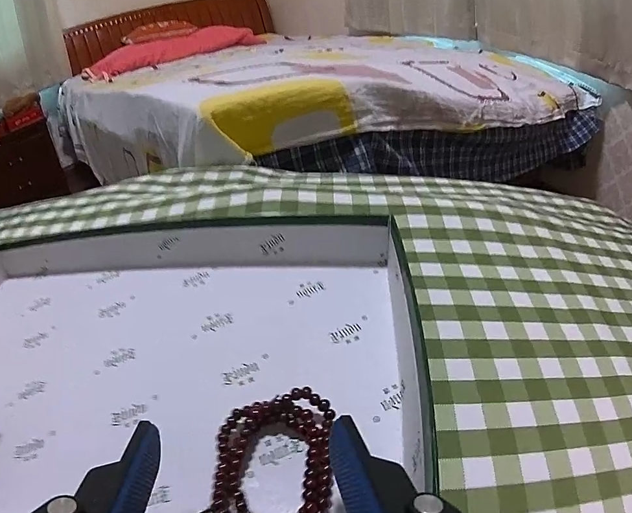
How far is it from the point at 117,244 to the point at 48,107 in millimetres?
2222

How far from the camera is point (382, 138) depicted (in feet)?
1.949

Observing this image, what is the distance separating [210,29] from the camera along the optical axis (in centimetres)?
191.6

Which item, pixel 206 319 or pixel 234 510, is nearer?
pixel 234 510

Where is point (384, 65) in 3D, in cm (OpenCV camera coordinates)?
(16.2, -41.8, 78.6)

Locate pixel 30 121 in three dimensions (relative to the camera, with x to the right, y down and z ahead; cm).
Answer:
(-137.9, -77.6, 156.5)

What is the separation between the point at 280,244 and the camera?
256 millimetres

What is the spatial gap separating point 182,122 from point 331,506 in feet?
1.576

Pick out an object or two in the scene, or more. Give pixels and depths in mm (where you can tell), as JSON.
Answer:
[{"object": "round beaded bracelet", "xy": [282, 490]}, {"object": "tray", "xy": [418, 341], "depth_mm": 158}, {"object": "tablecloth", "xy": [580, 354], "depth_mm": 191}]

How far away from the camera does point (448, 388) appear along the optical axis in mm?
177

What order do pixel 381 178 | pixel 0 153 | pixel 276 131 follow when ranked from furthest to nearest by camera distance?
pixel 0 153
pixel 276 131
pixel 381 178

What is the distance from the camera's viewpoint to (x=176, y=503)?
0.128m

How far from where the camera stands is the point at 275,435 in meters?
0.155

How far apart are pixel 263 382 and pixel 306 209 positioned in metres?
0.166

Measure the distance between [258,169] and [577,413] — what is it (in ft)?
1.316

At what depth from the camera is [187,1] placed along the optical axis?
6.922 ft

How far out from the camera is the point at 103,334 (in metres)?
0.212

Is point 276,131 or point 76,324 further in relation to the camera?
point 276,131
